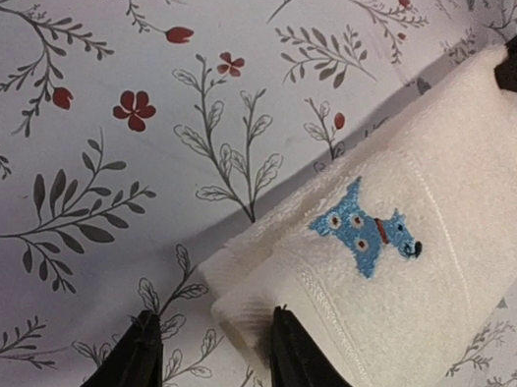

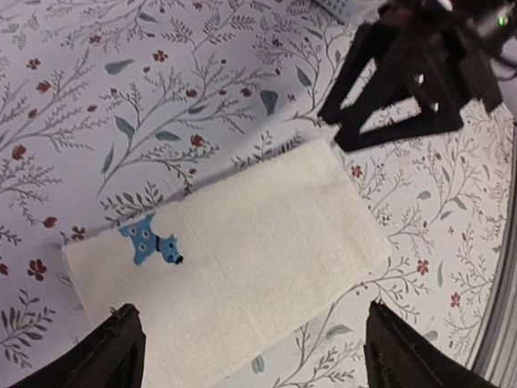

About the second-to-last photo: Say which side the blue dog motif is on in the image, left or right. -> right
